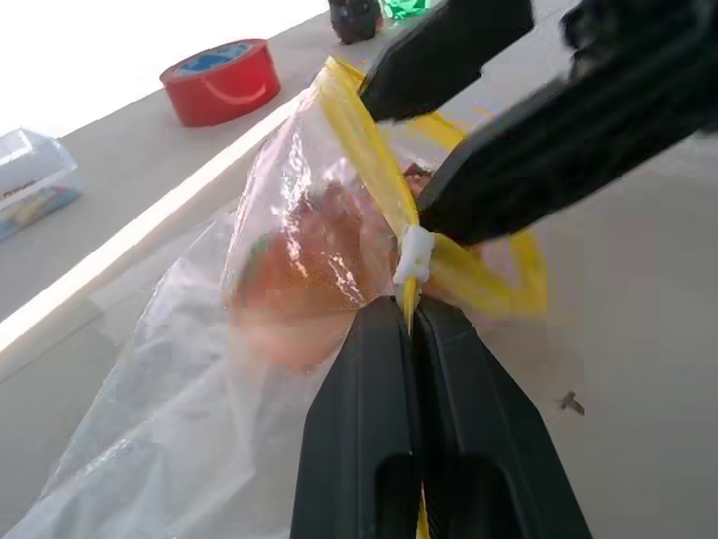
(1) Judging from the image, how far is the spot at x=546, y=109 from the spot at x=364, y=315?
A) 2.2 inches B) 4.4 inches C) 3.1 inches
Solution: A) 2.2 inches
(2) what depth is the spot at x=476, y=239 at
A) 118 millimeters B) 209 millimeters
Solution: A) 118 millimeters
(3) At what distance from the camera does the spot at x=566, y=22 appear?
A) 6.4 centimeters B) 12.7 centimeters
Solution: B) 12.7 centimeters
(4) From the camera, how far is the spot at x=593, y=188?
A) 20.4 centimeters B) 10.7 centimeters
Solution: B) 10.7 centimeters
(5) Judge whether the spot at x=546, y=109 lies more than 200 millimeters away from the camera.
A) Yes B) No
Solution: B) No
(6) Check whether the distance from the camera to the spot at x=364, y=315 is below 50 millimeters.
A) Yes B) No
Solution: B) No
